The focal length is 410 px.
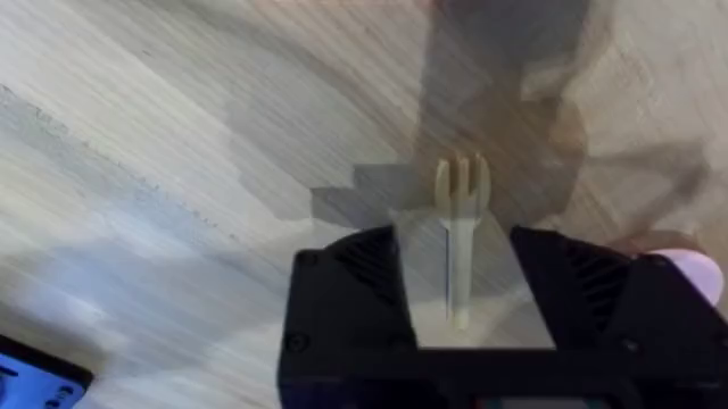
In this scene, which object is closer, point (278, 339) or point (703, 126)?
point (703, 126)

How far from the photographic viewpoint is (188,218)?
19.9 centimetres

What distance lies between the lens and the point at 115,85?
0.534 ft

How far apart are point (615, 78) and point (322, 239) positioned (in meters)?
0.146

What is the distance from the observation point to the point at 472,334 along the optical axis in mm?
255

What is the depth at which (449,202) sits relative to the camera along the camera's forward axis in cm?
19.6

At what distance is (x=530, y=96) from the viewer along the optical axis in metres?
0.171

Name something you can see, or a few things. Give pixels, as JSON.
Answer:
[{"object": "plate", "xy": [688, 270]}]

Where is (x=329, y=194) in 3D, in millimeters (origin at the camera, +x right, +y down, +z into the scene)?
(-15, -6, 194)

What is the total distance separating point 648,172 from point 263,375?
0.811 ft

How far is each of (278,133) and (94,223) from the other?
103 millimetres

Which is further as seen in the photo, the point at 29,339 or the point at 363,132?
the point at 29,339

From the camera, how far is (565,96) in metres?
0.171

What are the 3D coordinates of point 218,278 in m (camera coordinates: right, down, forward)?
(-0.076, 0.038, 0.221)

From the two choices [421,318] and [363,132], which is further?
[421,318]

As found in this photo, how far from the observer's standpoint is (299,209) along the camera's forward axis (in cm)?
19.8

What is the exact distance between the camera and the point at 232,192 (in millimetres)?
191
